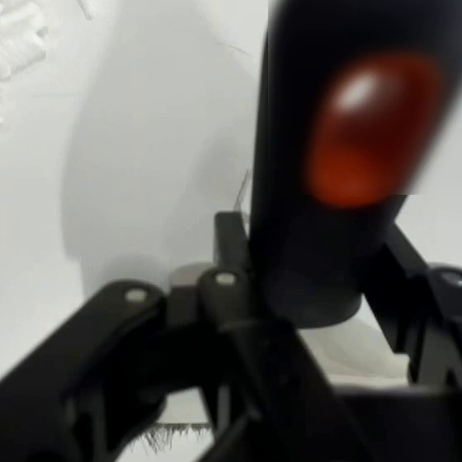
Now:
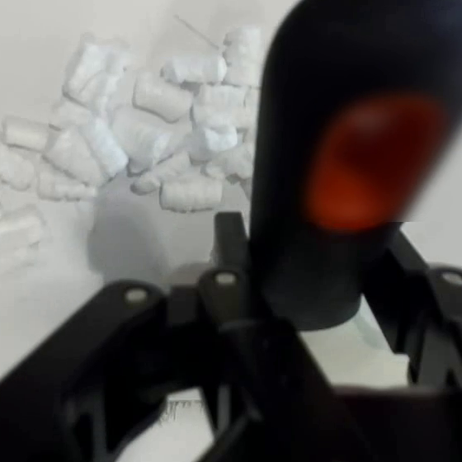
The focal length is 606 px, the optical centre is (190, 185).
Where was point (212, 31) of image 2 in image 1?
out of view
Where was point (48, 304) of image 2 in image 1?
[65, 100]
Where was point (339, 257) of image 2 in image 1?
on the gripper
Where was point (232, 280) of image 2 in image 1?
on the gripper
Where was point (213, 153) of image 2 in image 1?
out of view
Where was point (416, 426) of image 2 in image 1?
on the gripper
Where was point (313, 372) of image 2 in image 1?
on the gripper
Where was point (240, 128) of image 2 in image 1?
out of view
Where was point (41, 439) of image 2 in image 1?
on the gripper
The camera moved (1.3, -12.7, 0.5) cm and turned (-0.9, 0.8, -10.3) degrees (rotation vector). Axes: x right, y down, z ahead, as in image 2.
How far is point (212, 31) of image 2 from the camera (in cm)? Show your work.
Same point in image 1: out of view, so can't triangulate
Estimated depth ≈ 31.4 cm
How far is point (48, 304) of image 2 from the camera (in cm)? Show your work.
Same point in image 1: (65, 100)
Lens distortion: small
With the camera's turn undone = (65, 100) rotated by (0.9, -0.8, 10.3) degrees = (74, 68)
Shift in y = 68 − 304 = -236 px
Pixels from centre = 68 − 185 = -117 px
Depth = (focal length × move down − pixels from centre × move ahead) / shift = (606 × (-12.7) − (-117) × 0.5) / (-236) = (-7696.2 − (-58.5)) / (-236) = -7637.7 / (-236) = 32.4 cm
